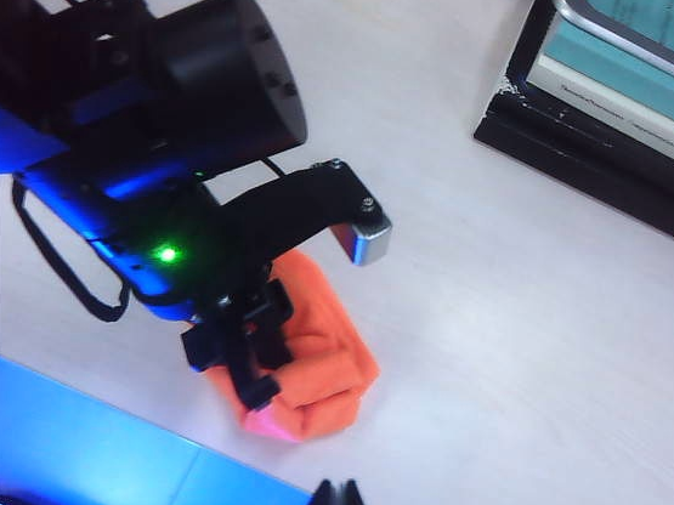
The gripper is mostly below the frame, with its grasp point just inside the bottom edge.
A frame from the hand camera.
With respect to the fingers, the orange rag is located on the left.
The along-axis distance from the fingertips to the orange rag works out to 18cm.
